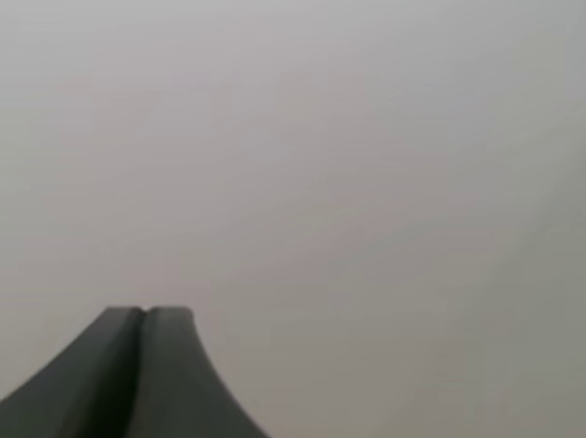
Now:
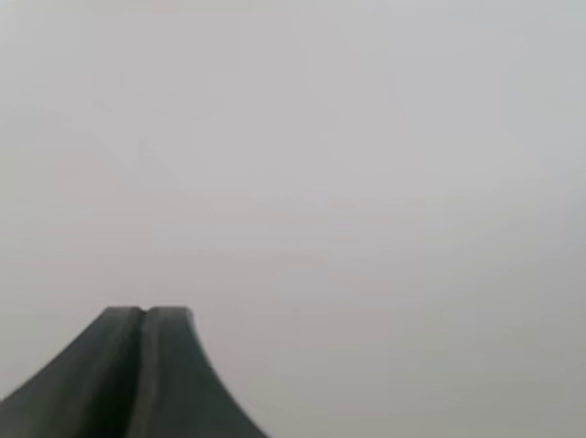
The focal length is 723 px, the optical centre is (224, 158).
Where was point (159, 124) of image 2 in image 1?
out of view
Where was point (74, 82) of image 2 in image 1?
out of view
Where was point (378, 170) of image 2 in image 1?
out of view
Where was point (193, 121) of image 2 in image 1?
out of view
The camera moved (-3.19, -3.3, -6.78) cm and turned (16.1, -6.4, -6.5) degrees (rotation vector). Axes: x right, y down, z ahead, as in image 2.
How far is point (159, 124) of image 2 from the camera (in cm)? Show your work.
Same point in image 1: out of view, so can't triangulate
Estimated depth ≈ 59.1 cm
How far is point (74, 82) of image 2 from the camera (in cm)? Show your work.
Same point in image 1: out of view, so can't triangulate
Estimated depth ≈ 60.2 cm
